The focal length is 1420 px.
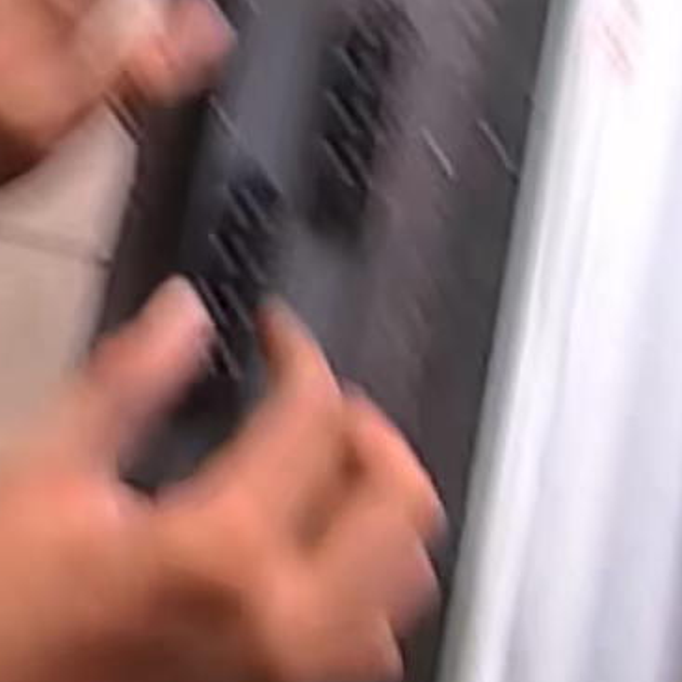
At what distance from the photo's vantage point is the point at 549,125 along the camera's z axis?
458 mm

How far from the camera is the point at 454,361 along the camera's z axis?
476 millimetres

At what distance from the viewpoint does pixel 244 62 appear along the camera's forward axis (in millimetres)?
449

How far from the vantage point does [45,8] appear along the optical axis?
440mm

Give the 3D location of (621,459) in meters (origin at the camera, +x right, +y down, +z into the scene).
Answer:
(0.084, 0.035, 0.437)

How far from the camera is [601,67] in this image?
1.505 feet

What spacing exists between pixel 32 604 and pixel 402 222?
173mm

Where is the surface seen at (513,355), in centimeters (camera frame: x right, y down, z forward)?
(5.3, 0.4, 44.1)

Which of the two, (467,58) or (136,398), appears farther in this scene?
(467,58)

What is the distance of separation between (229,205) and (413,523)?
0.115m

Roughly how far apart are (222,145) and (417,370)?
0.322 ft

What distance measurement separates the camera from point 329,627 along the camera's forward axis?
1.257 feet

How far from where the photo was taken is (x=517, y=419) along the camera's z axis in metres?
0.437

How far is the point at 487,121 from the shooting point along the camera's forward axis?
47.2cm

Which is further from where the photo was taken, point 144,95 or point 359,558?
point 144,95

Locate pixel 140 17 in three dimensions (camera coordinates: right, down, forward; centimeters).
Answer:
(-6.4, -10.3, 44.2)

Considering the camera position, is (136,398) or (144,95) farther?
(144,95)

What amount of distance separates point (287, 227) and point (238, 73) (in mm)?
52

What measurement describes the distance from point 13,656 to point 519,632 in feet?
0.507

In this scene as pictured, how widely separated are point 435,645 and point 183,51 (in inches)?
7.97

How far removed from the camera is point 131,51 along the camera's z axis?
44.2 cm
